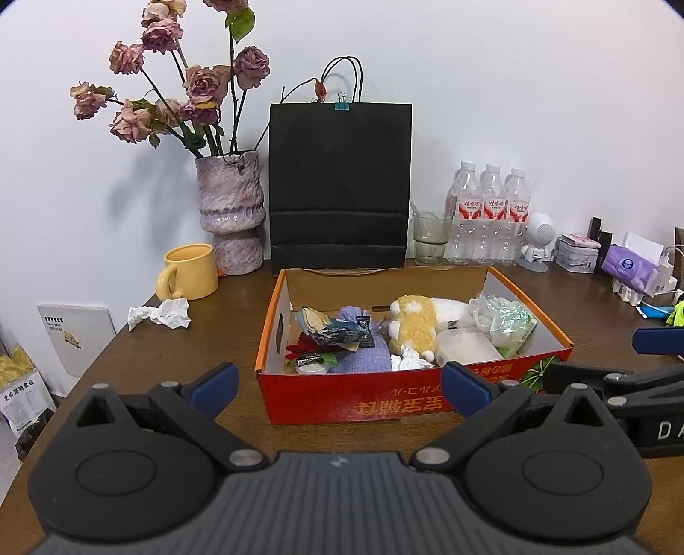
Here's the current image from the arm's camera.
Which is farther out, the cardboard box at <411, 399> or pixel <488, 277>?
Pixel <488, 277>.
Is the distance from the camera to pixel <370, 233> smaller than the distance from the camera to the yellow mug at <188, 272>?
No.
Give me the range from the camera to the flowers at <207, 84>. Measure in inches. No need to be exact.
Around 15 in.
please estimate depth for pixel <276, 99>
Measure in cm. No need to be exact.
Around 57 cm.
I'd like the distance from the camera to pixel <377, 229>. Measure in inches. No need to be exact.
Around 23 in.
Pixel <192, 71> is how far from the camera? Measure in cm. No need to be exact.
Around 36 cm.
